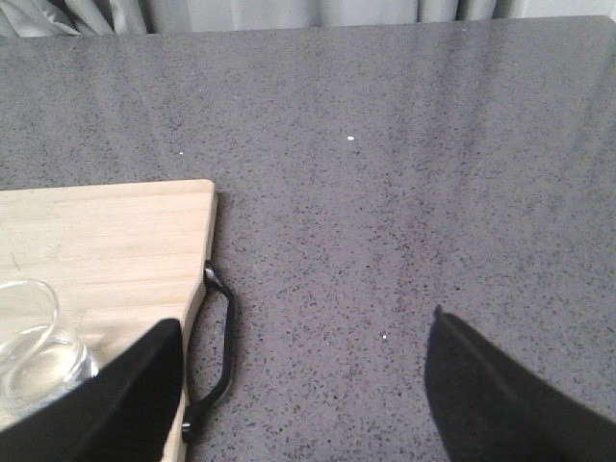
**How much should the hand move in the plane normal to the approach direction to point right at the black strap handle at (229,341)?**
left 4.6 cm and down 9.1 cm

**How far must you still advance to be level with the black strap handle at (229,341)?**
13.5 cm

